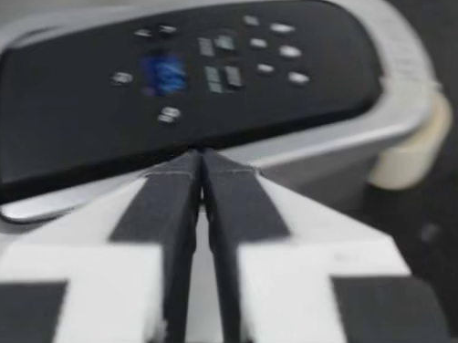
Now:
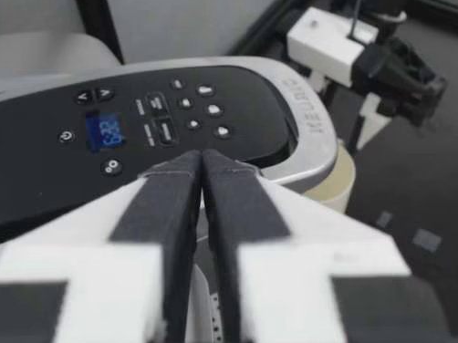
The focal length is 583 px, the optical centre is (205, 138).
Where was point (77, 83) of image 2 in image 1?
[138, 17]
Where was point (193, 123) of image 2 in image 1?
[265, 67]
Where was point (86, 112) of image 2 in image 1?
[143, 51]
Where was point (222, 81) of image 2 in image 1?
[302, 18]
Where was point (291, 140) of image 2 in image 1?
[376, 90]
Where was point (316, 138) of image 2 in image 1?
[406, 88]
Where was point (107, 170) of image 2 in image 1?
[161, 118]
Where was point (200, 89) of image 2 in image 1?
[275, 28]
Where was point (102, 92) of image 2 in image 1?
[164, 28]
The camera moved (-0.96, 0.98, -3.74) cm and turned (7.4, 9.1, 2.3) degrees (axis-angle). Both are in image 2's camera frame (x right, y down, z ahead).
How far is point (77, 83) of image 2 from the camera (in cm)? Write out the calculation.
Same point in image 1: (138, 17)
Lens distortion: small
Without the rotation = (138, 17) rotated by (-7.4, -9.1, -2.3) degrees = (40, 96)
Parallax in x = 40 − 77 = -37 px
Pixels from centre = 40 − 205 = -165 px
Depth = (focal length × move right − pixels from centre × move ahead) ÷ parallax = (583 × (-0.96) − (-165) × (-3.74)) ÷ (-37) = (-559.68 − 617.1) ÷ (-37) = -1176.78 ÷ (-37) = 31.8 cm
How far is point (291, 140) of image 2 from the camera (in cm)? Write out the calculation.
Same point in image 1: (376, 90)
Lens distortion: small
Without the rotation = (376, 90) rotated by (-7.4, -9.1, -2.3) degrees = (278, 161)
Parallax in y = 161 − 140 = 21 px
Pixels from centre = 161 − 138 = 23 px
Depth = (focal length × move down − pixels from centre × move ahead) ÷ parallax = (583 × 0.98 − 23 × (-3.74)) ÷ 21 = (571.34 − (-86.02)) ÷ 21 = 657.36 ÷ 21 = 31.3 cm
